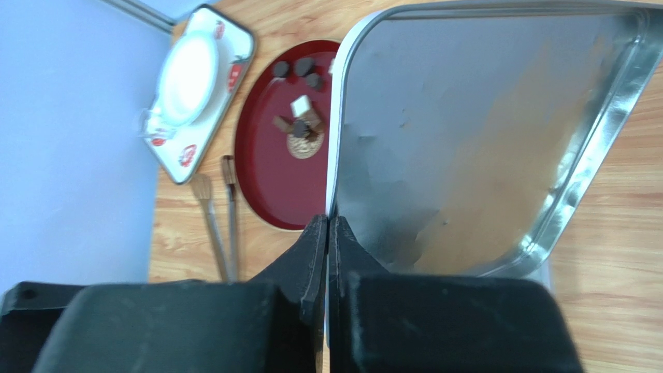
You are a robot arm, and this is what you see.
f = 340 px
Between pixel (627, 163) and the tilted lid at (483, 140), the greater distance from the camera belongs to pixel (627, 163).
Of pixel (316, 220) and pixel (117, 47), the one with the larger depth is pixel (117, 47).
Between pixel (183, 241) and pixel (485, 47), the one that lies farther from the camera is pixel (183, 241).
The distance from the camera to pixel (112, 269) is 76.0 centimetres.
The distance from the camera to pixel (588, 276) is 31.3 centimetres.
